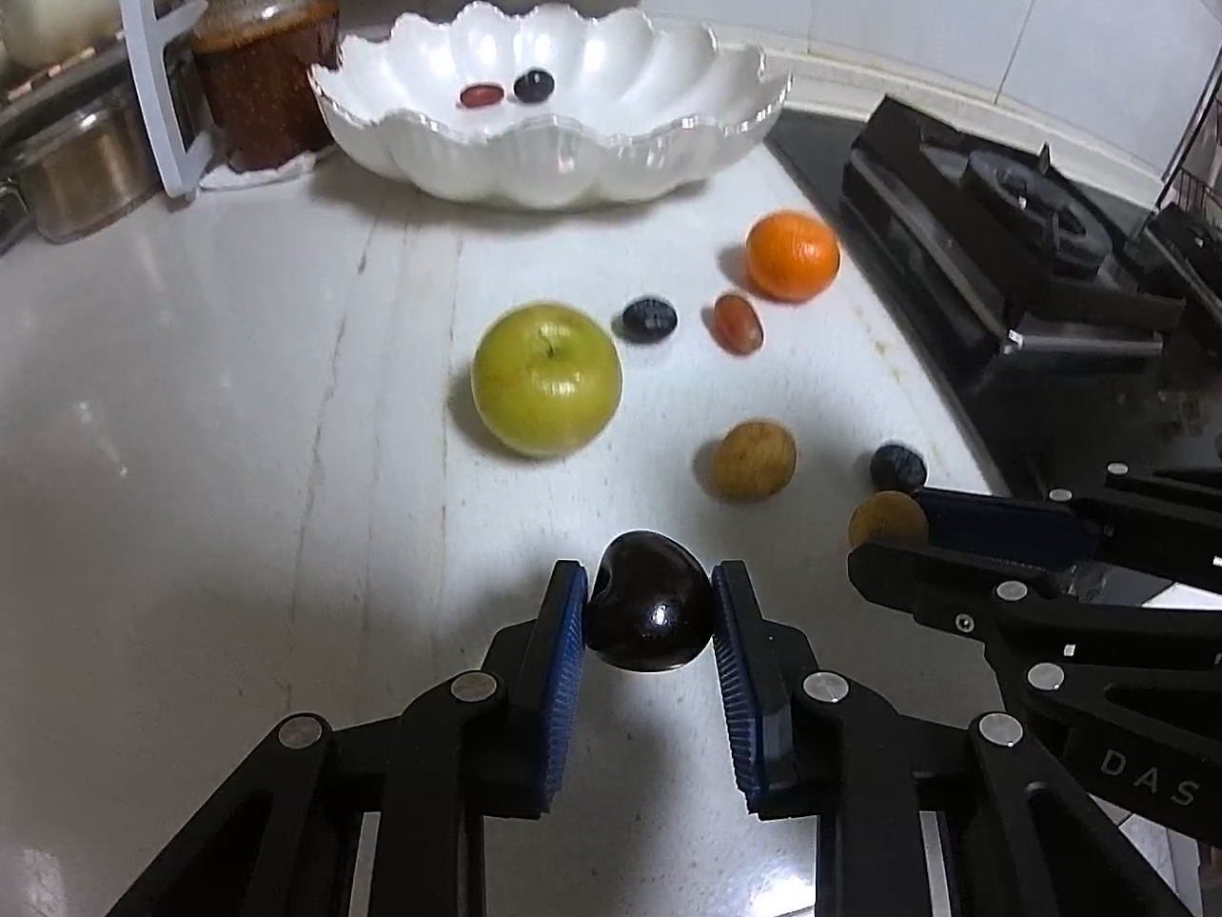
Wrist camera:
(1) Which would survive longer if the image were gradually cropped from the left: the jar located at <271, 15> or the dark cherry located at <652, 612>?
Solution: the dark cherry
(2) Suppose the lens is sharp at the distance of the jar. Is the dark cherry located at <652, 612> blurry from being behind the focus or in front of the focus?
Solution: in front of the focus
(3) Someone faces the lens and wants the jar. Starting from the dark cherry located at <652, 612>, which way should they reach, their left or right?
Solution: right
